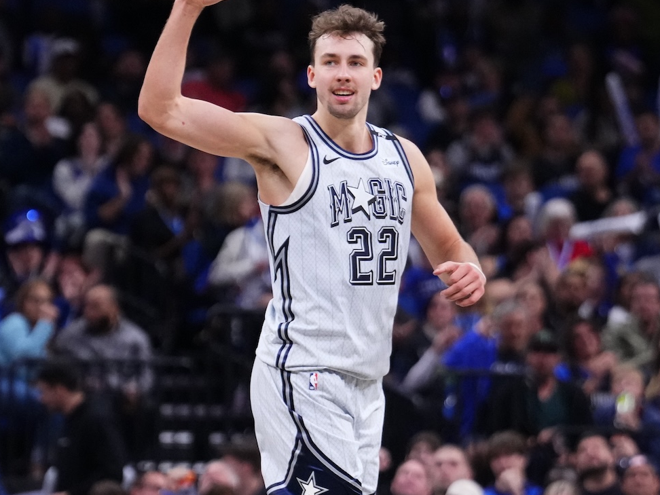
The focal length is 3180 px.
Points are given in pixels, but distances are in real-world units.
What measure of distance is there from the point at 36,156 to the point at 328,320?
51.9 ft

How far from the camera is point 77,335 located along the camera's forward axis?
70.5 feet

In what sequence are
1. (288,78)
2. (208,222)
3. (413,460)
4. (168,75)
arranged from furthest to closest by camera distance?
(288,78), (208,222), (413,460), (168,75)

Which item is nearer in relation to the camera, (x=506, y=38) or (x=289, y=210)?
(x=289, y=210)

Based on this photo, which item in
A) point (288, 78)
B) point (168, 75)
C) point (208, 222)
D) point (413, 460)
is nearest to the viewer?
point (168, 75)

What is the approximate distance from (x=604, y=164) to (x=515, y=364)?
6477 millimetres

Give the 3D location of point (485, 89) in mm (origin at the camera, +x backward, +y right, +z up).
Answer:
(-31182, 1522, 1552)

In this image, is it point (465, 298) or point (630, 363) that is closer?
point (465, 298)

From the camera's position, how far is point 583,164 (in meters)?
26.9

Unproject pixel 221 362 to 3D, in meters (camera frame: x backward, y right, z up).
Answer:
(-21.70, -0.74, -0.79)

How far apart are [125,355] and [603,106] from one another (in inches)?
430

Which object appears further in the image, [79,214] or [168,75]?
[79,214]

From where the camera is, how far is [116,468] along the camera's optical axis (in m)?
19.3

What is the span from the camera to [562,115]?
29.6m

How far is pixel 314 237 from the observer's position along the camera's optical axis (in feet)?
34.5

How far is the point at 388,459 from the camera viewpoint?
65.7 ft

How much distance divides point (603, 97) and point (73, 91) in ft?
21.8

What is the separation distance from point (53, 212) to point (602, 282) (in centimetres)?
438

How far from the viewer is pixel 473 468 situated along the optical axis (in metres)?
19.8

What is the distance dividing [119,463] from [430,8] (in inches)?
581

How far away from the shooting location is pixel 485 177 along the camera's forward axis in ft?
93.1

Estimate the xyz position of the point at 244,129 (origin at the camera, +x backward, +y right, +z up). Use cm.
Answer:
(-1037, -28, 39)

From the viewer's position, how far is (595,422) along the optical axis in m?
21.0
